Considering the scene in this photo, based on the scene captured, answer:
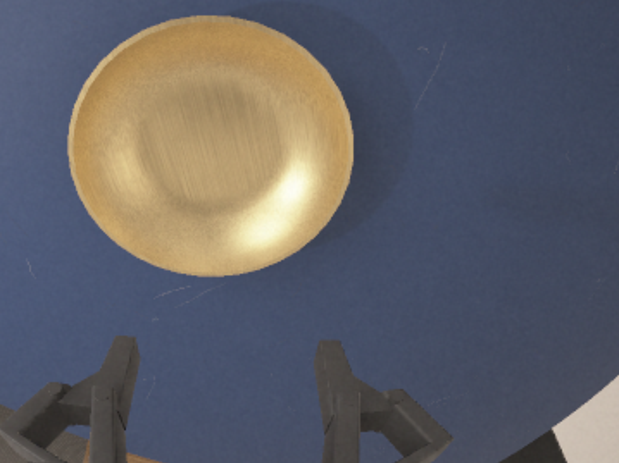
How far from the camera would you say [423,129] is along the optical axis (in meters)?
0.25

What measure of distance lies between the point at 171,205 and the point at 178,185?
1.4cm

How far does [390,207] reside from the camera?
0.28 meters

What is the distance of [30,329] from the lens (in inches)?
11.57

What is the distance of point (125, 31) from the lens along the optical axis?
7.20 inches

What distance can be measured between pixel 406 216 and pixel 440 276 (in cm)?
7.8

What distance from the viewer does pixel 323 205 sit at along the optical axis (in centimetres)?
23.6

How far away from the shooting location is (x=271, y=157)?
24.0 centimetres

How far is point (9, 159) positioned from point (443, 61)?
0.942 ft

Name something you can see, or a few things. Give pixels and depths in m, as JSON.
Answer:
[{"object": "bowl", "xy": [211, 145], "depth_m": 0.228}]

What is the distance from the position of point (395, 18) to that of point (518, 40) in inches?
3.68

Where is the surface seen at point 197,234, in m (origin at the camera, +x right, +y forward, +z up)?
(-0.071, 0.249, -0.002)

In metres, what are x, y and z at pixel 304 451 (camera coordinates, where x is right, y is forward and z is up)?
(0.006, 0.498, -0.301)

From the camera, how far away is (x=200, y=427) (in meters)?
0.42

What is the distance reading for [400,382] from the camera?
42.5 cm
